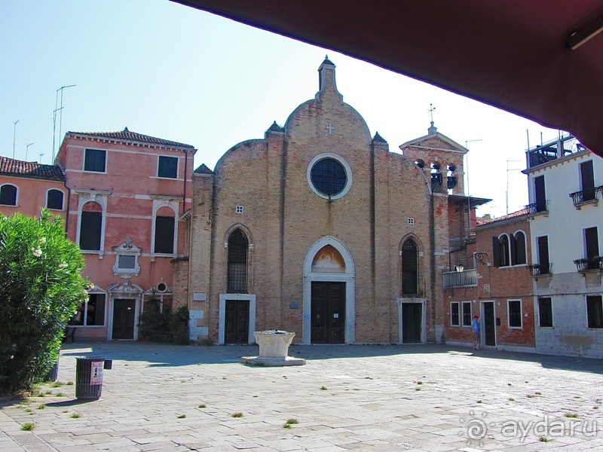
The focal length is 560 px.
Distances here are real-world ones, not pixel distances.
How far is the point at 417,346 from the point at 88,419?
73.2 feet

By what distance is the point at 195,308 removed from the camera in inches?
1059

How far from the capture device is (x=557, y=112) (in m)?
2.27

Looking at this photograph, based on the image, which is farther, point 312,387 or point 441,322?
point 441,322

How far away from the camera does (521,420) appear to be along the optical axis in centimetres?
922

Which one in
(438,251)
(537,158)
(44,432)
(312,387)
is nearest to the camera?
(44,432)

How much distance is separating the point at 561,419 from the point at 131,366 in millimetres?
12511

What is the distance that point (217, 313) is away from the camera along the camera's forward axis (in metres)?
27.2

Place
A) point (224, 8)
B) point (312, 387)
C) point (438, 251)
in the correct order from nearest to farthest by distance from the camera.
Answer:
point (224, 8)
point (312, 387)
point (438, 251)

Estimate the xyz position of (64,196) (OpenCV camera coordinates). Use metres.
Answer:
(-12.49, -1.57, 29.55)

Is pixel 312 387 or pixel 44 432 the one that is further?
pixel 312 387

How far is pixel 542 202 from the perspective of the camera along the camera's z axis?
25453mm

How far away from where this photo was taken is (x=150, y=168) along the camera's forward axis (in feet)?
103

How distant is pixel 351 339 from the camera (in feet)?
95.7

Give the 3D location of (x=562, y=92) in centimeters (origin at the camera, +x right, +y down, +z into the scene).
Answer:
(101, -52, 217)

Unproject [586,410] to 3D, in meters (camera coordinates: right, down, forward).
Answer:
(5.16, 3.35, 10.14)

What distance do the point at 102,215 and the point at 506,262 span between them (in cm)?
2078

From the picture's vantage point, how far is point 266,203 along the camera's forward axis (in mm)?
28906

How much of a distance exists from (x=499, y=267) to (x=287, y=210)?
10824 mm

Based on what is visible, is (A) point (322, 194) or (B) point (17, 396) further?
(A) point (322, 194)

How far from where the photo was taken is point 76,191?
2958 cm

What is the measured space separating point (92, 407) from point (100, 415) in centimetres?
92

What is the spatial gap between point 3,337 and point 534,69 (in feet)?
37.2
